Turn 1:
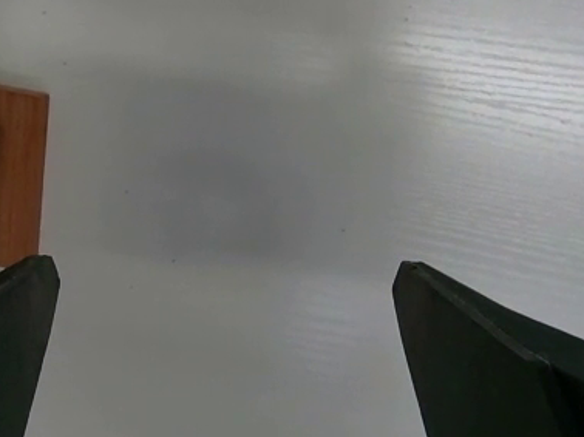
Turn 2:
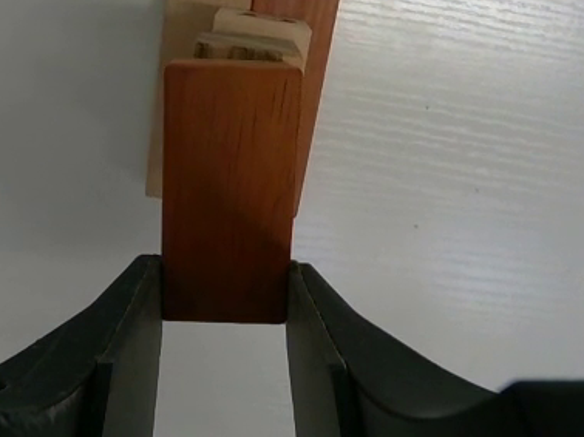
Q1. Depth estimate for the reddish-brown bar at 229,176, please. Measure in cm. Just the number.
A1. 13.3

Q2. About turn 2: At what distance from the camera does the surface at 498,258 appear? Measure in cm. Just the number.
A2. 26.7

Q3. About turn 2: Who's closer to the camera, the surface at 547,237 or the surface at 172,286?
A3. surface at 172,286

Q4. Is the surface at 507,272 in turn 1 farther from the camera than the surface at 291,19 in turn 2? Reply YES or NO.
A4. YES.

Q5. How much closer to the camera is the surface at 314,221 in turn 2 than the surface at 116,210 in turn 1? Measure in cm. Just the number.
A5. 3.9

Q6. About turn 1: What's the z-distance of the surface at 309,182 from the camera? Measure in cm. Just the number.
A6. 28.0

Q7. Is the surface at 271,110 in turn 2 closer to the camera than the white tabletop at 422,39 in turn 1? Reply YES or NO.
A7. YES.

